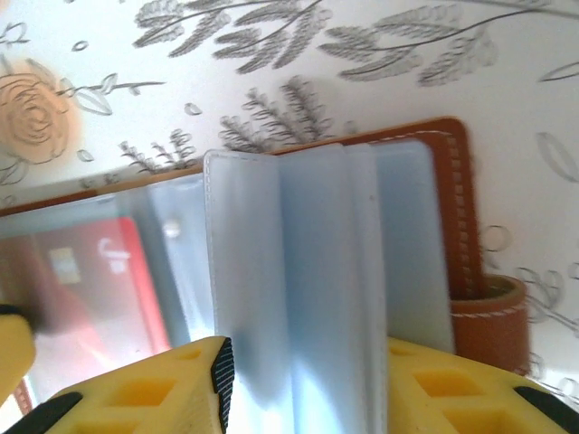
**On which side, left or right, of the fingers is the red credit card at pixel (81,279)?**
left

**gripper cam: up or down to line up with the red credit card at pixel (81,279)?**
up

